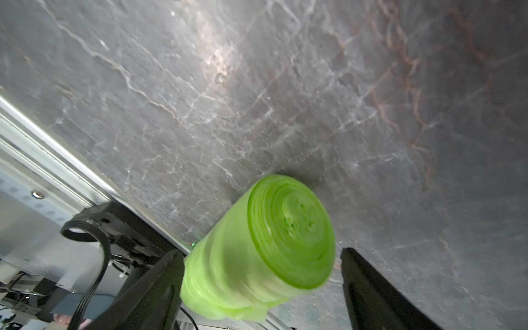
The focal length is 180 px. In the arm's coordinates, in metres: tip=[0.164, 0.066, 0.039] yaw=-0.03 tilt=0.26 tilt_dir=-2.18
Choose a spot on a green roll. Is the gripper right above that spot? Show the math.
Green roll: at (264, 257)
Where the gripper would land: (269, 205)
Offset right in the image: about 0.003 m
Offset up in the image: about 0.029 m, after correcting for the viewing angle (in raw pixels, the point is below the landing spot)
Image right, in the arm's axes = (cos(yaw), sin(yaw)) = (cos(-0.03), sin(-0.03)) = (1.000, -0.030)
Image up, in the arm's axes = (-sin(yaw), cos(yaw)) = (0.030, 1.000)
Move = offset right * image right + offset up * image up = 0.003 * (1.000, -0.030) + 0.029 * (0.030, 1.000) = (0.004, 0.029) m
Goal = tip + move = (0.164, 0.066) + (0.004, 0.029) = (0.168, 0.095) m
Distance to move = sqrt(0.004^2 + 0.029^2) = 0.029 m
Lined up (within 0.02 m)? 0.029 >= 0.02, so no
